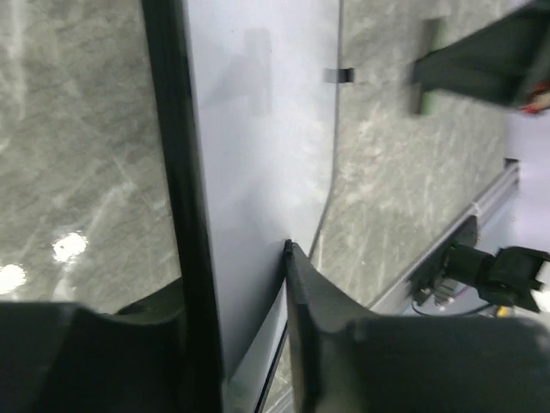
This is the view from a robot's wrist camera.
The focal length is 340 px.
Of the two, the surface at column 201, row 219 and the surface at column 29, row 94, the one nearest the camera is the surface at column 201, row 219.
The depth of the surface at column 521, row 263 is 0.48 meters.
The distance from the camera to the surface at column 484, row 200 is 0.64 meters.
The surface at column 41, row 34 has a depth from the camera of 0.20 meters.
